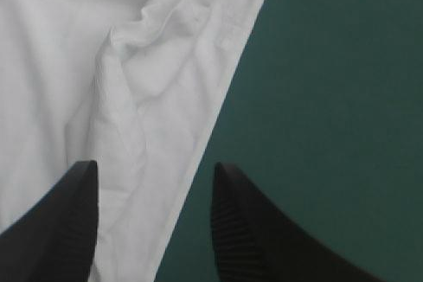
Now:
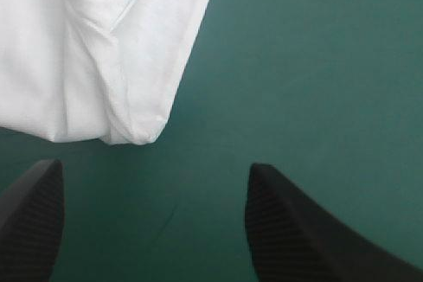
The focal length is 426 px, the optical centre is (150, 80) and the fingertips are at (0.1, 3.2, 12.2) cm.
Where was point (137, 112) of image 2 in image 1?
out of view
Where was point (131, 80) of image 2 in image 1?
[121, 260]
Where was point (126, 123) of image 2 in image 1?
out of view
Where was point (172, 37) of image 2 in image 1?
[156, 224]
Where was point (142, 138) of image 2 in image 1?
out of view
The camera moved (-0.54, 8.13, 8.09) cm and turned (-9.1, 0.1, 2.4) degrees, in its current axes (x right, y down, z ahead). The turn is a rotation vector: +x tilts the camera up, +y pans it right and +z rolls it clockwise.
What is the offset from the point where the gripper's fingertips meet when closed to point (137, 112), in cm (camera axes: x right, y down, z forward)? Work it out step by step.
Match in image 1: out of view, so can't triangulate
Estimated depth ≈ 25.2 cm
Right of the camera = (x − centre x) × depth / focal length = (137 − 150) × 25.2 / 426 = -0.8 cm
Down from the camera = (y − centre y) × depth / focal length = (112 − 80) × 25.2 / 426 = 1.9 cm
From the fingertips = (right, down, depth) − fingertips = (-0.8, 1.9, 25.2) − (0.1, 3.2, 12.2) = (-0.9, -1.3, 13.0) cm
Between the fingers? no
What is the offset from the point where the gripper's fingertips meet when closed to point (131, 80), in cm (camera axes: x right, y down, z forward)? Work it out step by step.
Match in image 1: (121, 260)
Lens distortion: small
Without the rotation = (121, 260) rotated by (9.1, -0.1, -2.4) degrees = (128, 186)
Shift in y = 186 − 80 = 106 px
Pixels from centre = 186 − 80 = 106 px
Depth = (focal length × move down − pixels from centre × move ahead) / shift = (426 × 8.13 − 106 × 8.09) / 106 = (3463.38 − 857.54) / 106 = 2605.84 / 106 = 24.6 cm
Right of the camera = (x − centre x) × depth / focal length = (131 − 150) × 24.6 / 426 = -1.1 cm
Down from the camera = (y − centre y) × depth / focal length = (80 − 80) × 24.6 / 426 = 0.0 cm
From the fingertips = (right, down, depth) − fingertips = (-1.1, 0.0, 24.6) − (0.1, 3.2, 12.2) = (-1.2, -3.2, 12.4) cm
Between the fingers? no
